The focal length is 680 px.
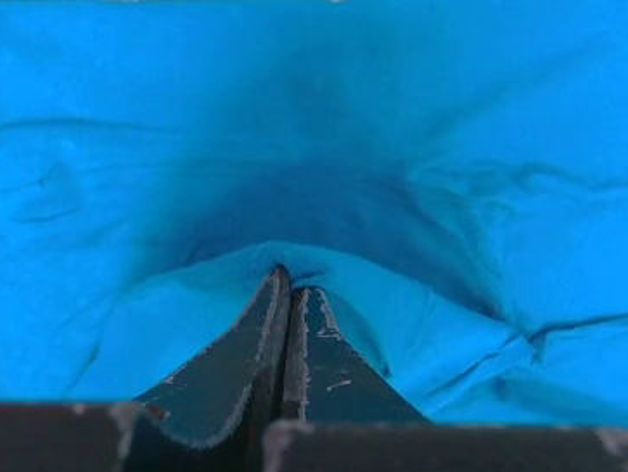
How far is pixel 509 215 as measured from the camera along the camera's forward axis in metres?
0.268

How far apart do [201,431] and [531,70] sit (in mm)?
213

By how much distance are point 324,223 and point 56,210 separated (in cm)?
9.6

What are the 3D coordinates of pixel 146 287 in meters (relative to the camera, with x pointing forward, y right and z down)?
(0.250, -0.061, 0.019)

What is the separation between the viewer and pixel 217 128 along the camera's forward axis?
23.1cm

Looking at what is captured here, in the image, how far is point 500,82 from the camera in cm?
24.4

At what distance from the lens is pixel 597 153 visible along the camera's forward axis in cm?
26.5

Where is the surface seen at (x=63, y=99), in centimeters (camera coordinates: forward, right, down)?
(21.7, -8.1, -4.4)

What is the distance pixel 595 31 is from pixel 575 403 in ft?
0.576

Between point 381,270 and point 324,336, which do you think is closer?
point 324,336

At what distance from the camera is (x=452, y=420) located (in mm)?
307

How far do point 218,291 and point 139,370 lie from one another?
47 mm

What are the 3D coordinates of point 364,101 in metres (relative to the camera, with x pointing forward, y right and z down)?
(0.237, 0.018, -0.048)

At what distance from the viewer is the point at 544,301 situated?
294mm

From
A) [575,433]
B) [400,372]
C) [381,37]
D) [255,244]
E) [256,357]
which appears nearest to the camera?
[575,433]

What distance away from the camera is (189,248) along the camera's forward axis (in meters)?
0.250

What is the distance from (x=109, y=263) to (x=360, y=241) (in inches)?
3.68

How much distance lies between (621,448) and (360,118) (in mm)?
213

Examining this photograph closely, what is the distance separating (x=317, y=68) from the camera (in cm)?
22.9

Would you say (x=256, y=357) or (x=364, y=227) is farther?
(x=364, y=227)

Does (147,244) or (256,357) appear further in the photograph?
(147,244)

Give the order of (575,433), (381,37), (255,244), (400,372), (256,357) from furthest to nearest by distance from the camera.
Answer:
(400,372) > (255,244) > (381,37) > (256,357) > (575,433)

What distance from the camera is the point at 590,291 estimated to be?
297 millimetres
